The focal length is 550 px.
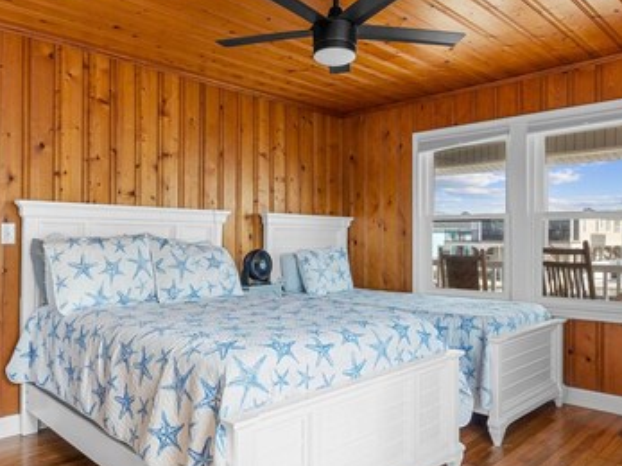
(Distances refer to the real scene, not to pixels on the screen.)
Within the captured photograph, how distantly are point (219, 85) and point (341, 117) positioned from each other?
1.44 metres

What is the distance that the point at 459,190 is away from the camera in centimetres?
462

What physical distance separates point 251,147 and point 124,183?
1213 mm

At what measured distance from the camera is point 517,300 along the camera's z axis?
4.13 meters

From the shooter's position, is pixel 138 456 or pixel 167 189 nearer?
pixel 138 456

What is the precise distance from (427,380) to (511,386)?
960 millimetres

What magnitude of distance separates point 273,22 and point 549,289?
2679 mm

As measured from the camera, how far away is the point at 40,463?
9.02 feet

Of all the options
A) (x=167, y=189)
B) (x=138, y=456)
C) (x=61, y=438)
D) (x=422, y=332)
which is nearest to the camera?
(x=138, y=456)

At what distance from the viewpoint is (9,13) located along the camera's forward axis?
2976 mm

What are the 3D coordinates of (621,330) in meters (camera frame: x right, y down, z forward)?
(2.05, 0.65, 3.67)

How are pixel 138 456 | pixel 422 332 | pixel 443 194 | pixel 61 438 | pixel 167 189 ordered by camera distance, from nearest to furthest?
pixel 138 456, pixel 422 332, pixel 61 438, pixel 167 189, pixel 443 194

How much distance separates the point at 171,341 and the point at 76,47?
2320 millimetres

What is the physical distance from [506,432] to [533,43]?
2363 millimetres

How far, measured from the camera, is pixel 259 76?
4.10m

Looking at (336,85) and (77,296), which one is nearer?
(77,296)

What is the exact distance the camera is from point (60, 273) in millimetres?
2881

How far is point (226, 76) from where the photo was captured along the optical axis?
161 inches

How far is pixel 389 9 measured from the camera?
2.97 m

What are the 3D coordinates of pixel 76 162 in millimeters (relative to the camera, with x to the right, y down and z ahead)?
(-1483, -445, 3455)

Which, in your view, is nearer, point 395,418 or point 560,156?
point 395,418

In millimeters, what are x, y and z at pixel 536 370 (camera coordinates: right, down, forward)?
(1411, 859, 3464)

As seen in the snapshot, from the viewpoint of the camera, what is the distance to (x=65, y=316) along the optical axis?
110 inches
